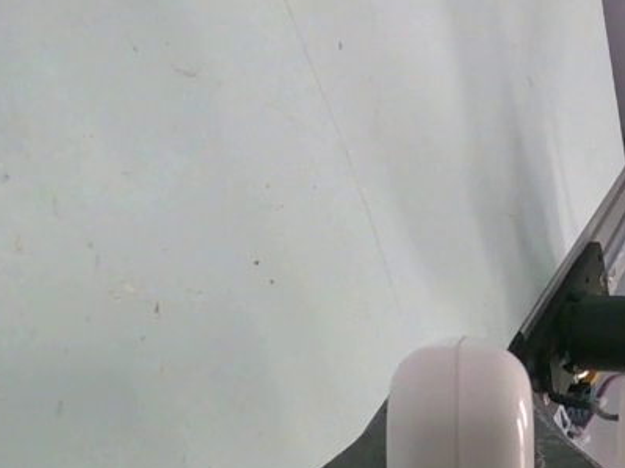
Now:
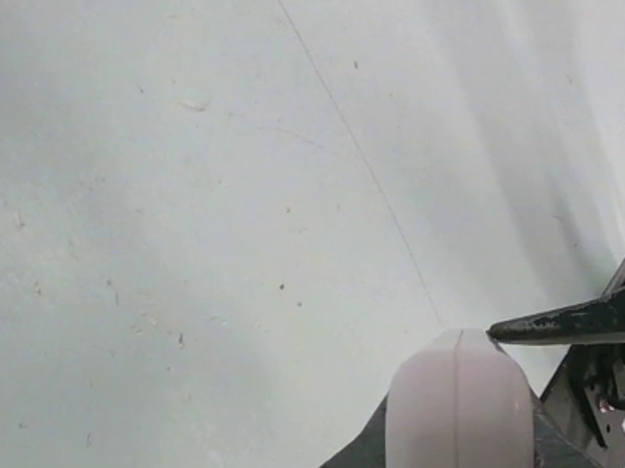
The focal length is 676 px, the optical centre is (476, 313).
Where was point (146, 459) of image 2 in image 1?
[116, 430]
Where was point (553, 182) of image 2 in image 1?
[510, 180]
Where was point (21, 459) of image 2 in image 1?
out of view
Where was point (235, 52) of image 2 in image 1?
[229, 19]
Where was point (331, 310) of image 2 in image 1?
[301, 290]
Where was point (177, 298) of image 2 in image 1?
[156, 266]
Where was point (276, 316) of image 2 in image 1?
[250, 293]
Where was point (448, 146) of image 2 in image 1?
[420, 135]
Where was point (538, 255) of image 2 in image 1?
[491, 251]
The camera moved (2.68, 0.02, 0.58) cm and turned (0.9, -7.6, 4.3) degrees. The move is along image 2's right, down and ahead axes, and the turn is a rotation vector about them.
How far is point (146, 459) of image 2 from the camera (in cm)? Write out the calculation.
Match in image 1: (116, 430)
Lens distortion: small
With the camera's turn undone = (116, 430) rotated by (-0.9, 7.6, -4.3) degrees = (233, 456)
Parallax in x = 233 - 146 = 87 px
Pixels from centre = 233 - 476 = -243 px
Depth = (focal length × move right - pixels from centre × move ahead) / parallax = (676 × 2.68 - (-243) × 0.58) / 87 = (1811.68 - (-140.94)) / 87 = 1952.62 / 87 = 22.4 cm
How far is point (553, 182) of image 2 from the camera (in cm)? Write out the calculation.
Match in image 1: (510, 180)
Lens distortion: small
With the camera's turn undone = (510, 180) rotated by (-0.9, 7.6, -4.3) degrees = (591, 184)
Parallax in x = 591 - 553 = 38 px
Pixels from centre = 591 - 476 = 115 px
Depth = (focal length × move right - pixels from centre × move ahead) / parallax = (676 × 2.68 - 115 × 0.58) / 38 = (1811.68 - 66.7) / 38 = 1744.98 / 38 = 45.9 cm
